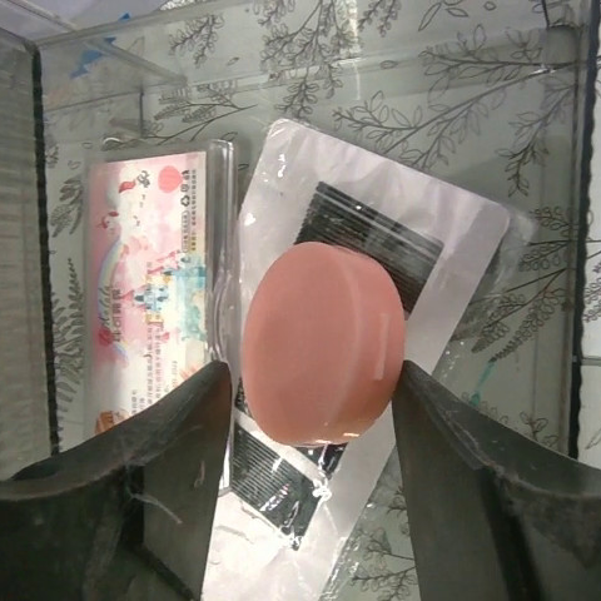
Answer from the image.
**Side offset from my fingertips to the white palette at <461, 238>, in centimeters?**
4.4 cm right.

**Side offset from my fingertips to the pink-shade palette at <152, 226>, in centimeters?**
5.3 cm left.

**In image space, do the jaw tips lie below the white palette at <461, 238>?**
Yes.

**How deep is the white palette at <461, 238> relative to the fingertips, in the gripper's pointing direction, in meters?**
0.034 m.

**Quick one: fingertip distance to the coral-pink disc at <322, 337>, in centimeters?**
2.1 cm.

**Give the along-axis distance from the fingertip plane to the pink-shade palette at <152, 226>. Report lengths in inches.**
2.1 in.

